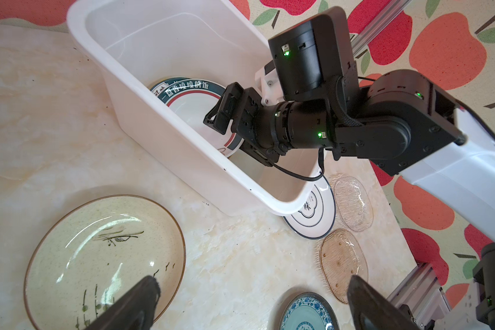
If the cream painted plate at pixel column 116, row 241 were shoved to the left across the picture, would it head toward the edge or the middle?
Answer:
The edge.
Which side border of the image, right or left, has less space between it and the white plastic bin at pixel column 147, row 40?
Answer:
Left.
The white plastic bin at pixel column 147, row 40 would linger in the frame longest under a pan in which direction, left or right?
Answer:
Left.
